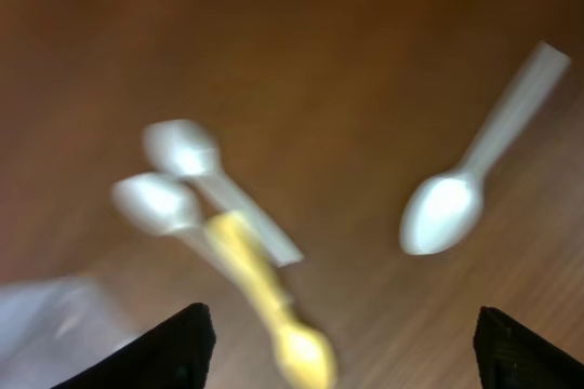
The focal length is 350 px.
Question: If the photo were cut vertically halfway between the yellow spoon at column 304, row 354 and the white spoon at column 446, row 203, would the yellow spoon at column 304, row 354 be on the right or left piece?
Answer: Left

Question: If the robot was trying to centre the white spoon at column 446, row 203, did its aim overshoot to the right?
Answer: No

